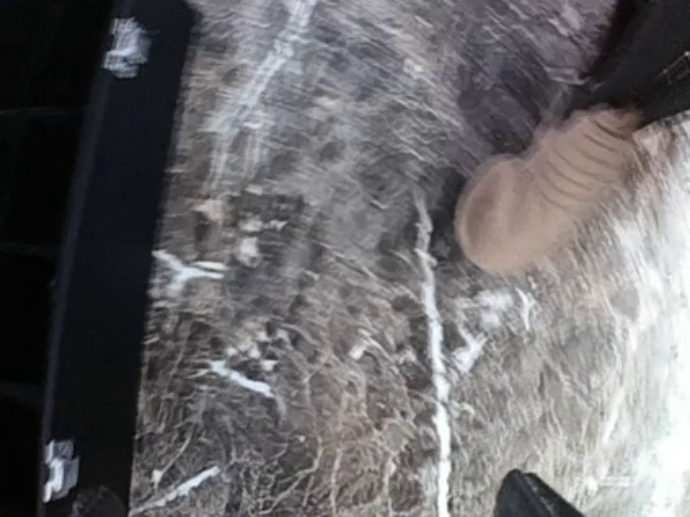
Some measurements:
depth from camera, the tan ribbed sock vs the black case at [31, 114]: closer
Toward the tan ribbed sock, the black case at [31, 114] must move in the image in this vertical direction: down.
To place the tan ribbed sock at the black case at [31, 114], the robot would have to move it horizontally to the left in the image.
